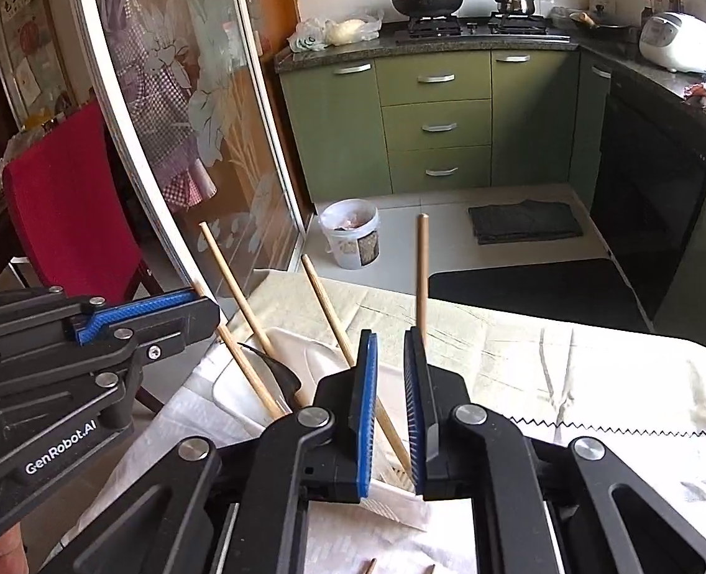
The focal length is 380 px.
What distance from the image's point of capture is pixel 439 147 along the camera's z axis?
5.133ft

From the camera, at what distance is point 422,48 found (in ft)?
4.116

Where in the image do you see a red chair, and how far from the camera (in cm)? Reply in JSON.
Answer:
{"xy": [66, 208], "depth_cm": 76.4}

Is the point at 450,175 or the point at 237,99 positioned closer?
the point at 237,99

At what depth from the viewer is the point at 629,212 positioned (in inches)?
41.51

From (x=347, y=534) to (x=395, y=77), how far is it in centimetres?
150.8

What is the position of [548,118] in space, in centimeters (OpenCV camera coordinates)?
(83.7, -71.7, 138.0)

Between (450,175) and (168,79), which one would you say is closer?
(168,79)

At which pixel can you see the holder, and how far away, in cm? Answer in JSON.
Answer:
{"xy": [289, 356], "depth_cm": 23.3}

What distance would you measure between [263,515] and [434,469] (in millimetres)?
34

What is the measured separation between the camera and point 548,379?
334 millimetres

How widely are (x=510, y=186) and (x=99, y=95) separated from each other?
1680 mm

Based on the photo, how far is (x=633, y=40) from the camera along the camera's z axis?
3.472ft

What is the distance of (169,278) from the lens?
5.819 feet

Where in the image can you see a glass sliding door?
(165, 88)

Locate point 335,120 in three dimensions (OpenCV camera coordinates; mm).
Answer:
(-82, -700, 1521)

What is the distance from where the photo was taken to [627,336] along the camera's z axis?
33.9 cm

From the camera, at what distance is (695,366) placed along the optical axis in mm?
282

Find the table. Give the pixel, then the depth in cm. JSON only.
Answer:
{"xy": [606, 388], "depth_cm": 30.7}

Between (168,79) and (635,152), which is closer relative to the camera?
(168,79)

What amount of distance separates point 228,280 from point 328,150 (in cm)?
154.1
